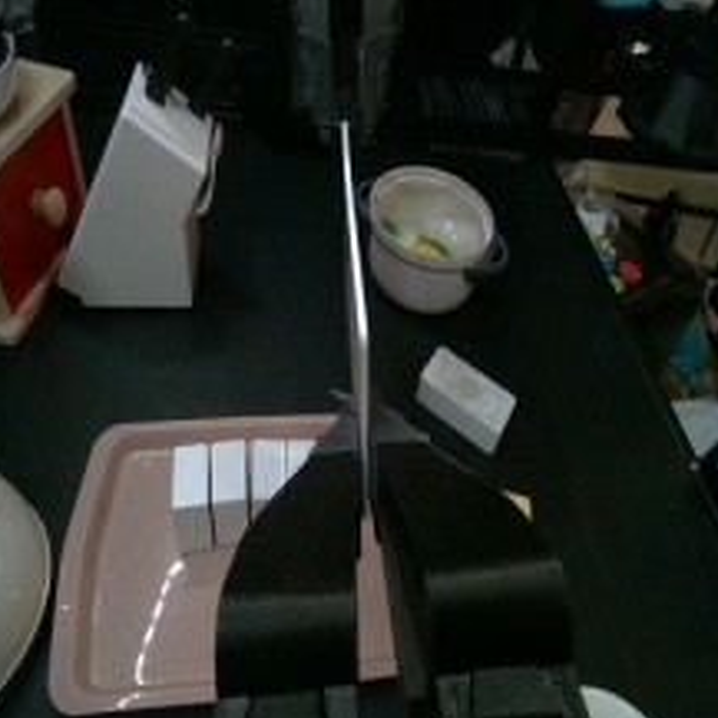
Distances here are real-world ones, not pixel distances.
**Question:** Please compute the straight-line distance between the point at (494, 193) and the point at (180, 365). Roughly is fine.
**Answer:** Roughly 361mm.

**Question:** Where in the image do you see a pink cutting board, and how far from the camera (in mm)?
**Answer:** (163, 623), 288mm

